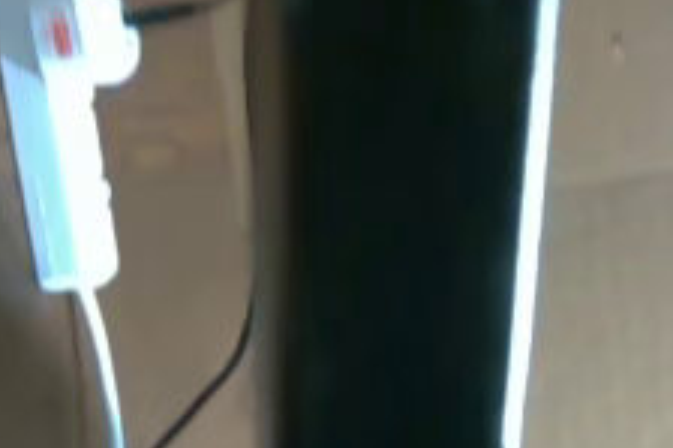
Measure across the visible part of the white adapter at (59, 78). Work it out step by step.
True span ≈ 6.7 cm
Edge pixels: (5, 89), (135, 65)
Span in pixels = √((135 − 5)² + (89 − 65)²) = 132 px
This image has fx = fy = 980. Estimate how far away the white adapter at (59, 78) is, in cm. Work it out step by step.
Distance = focal length × true span / span in pixels = 980 × 6.7 / 132 = 49.7 cm
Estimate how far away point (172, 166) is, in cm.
77.5
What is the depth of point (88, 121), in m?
0.541
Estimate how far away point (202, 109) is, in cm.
89.3
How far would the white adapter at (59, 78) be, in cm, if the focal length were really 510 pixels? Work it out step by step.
Distance = focal length × true span / span in pixels = 510 × 6.7 / 132 = 25.9 cm
